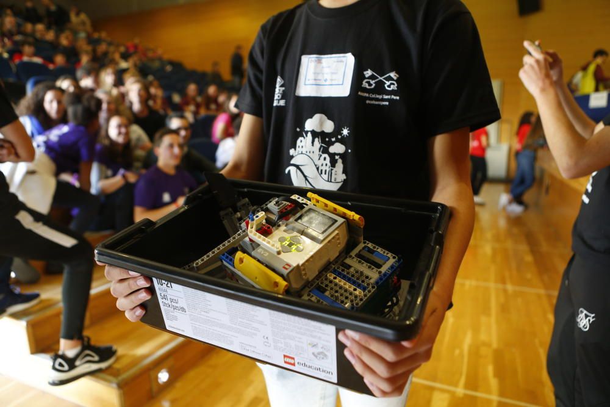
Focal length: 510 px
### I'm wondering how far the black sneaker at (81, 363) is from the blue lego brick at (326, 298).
130.4 centimeters.

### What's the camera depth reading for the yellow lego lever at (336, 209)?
64.4 centimeters.

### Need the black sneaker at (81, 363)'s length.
22.6 centimeters.

